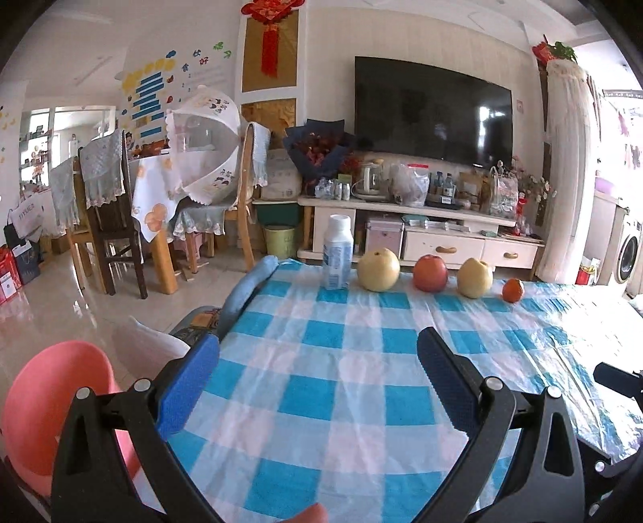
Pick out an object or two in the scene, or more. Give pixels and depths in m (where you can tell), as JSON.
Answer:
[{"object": "dark television", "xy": [434, 113], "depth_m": 1.308}, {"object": "white bottle", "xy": [338, 254], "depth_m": 0.434}, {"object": "yellow pear", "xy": [379, 270], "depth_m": 0.433}, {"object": "pink seat", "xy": [52, 398]}, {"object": "white cabinet", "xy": [422, 237], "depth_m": 1.389}, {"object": "red apple", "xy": [430, 274], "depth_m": 0.436}]

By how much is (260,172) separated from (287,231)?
41.5 cm

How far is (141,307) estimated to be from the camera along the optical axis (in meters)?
1.102

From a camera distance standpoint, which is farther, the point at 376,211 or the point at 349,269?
the point at 376,211

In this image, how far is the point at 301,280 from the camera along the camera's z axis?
49.7 cm

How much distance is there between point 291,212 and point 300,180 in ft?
0.730

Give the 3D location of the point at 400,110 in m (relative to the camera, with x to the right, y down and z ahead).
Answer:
(0.553, -1.013, 1.341)

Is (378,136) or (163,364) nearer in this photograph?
(163,364)

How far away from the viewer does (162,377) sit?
0.068 meters

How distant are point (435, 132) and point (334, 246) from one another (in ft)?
4.870

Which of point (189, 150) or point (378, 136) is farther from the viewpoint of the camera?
point (378, 136)

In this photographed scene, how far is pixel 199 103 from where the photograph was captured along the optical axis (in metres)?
0.969

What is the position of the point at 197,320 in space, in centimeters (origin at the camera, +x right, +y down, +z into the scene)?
(-34.9, 16.7, 64.4)

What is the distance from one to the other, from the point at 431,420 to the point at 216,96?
1.528 m

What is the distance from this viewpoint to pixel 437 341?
9.1cm

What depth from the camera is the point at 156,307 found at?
111.9 centimetres

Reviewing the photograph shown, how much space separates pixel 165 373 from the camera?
0.229ft

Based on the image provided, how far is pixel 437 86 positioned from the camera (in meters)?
1.222
